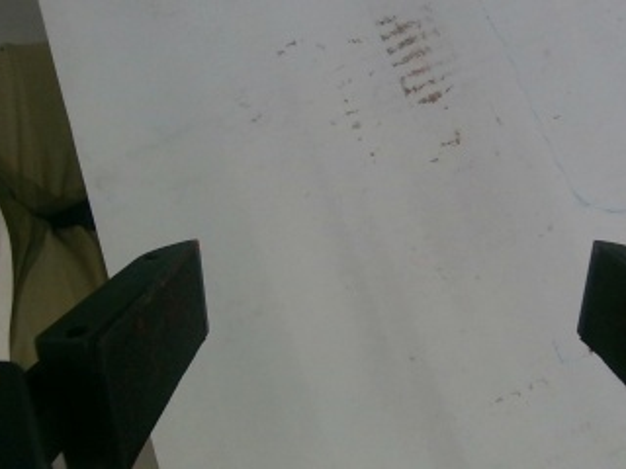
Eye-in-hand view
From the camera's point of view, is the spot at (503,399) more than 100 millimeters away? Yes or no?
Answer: Yes
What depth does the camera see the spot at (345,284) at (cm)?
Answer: 26.7 centimeters
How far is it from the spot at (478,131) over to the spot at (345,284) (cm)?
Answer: 13.4 centimeters
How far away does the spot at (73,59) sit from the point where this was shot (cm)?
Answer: 31.5 centimeters
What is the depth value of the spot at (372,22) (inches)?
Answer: 11.6 inches
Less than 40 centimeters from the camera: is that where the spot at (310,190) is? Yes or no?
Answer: Yes
